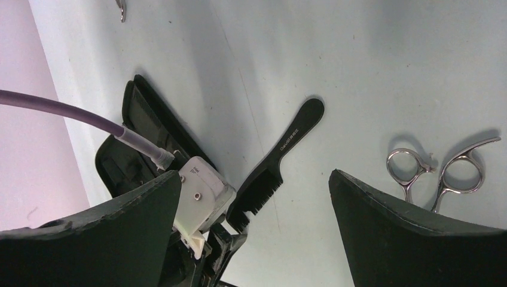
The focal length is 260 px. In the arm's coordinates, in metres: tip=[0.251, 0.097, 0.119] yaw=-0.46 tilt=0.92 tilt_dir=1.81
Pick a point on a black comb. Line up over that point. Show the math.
Black comb: pixel (263, 182)
Where the gripper would land: (331, 143)
Error right in the picture ≈ -0.077 m
Error up in the picture ≈ -0.057 m
Picture right, in the arm's axes = (cos(yaw), sin(yaw)) = (cos(-0.46), sin(-0.46)) = (0.896, -0.444)
Picture up, in the arm's axes = (-sin(yaw), cos(yaw)) = (0.444, 0.896)
Move = error right × picture right + error up × picture up = -0.077 × (0.896, -0.444) + (-0.057) × (0.444, 0.896) = (-0.094, -0.017) m
Target = tip + move = (0.251, 0.097) + (-0.094, -0.017) = (0.157, 0.080) m
Length of the move = √((-0.094)² + (-0.017)²) = 0.096 m
Lined up already (within 0.02 m)? 0.096 ≥ 0.02, so no
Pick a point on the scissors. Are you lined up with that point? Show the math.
Scissors: pixel (463, 155)
Where the gripper would land: (331, 143)
Error right in the picture ≈ 0.092 m
Error up in the picture ≈ 0.005 m, after correcting for the viewing angle (in raw pixels, the point is below the landing spot)
Picture right, in the arm's axes = (cos(yaw), sin(yaw)) = (cos(-0.46), sin(-0.46)) = (0.896, -0.444)
Picture up, in the arm's axes = (-sin(yaw), cos(yaw)) = (0.444, 0.896)
Move = error right × picture right + error up × picture up = 0.092 × (0.896, -0.444) + 0.005 × (0.444, 0.896) = (0.085, -0.036) m
Target = tip + move = (0.251, 0.097) + (0.085, -0.036) = (0.336, 0.061) m
Length of the move = √(0.085² + (-0.036)²) = 0.092 m
Lined up (within 0.02 m)? 0.092 ≥ 0.02, so no
